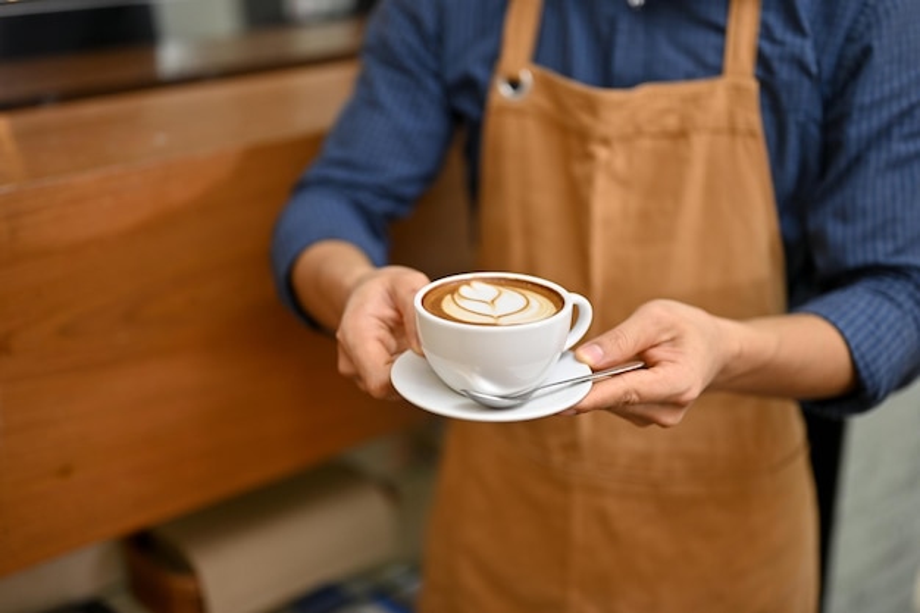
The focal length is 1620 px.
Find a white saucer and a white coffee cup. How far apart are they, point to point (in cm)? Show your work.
White saucer: pixel (465, 407), depth ≈ 116.9 cm
White coffee cup: pixel (497, 328), depth ≈ 113.7 cm
Offset across the image ≈ 6.2 cm
Depth offset = 116.9 − 113.7 = 3.2 cm
Total distance = √(offset across the image² + depth offset²) = √(6.2² + 3.2²) = 7.0 cm
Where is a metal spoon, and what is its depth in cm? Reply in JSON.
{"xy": [529, 393], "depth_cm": 117.5}
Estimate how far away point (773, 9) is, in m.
1.413
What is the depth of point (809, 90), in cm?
140.4
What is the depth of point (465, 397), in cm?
118.9
